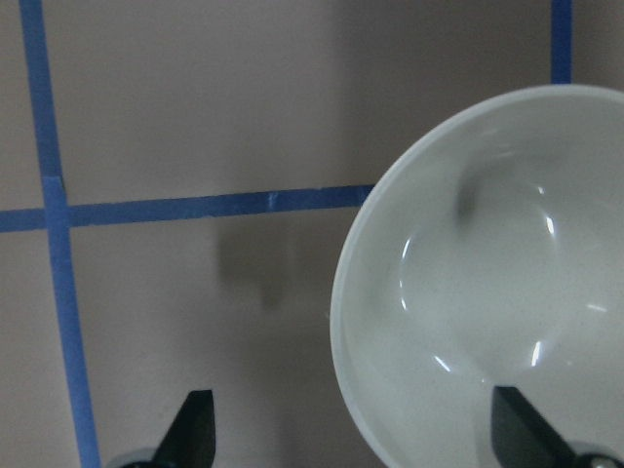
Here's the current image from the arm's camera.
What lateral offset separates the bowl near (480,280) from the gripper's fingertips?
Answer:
64 millimetres to the right.
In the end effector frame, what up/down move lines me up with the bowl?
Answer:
31 millimetres up.
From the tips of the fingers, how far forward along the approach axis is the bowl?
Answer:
54 millimetres.
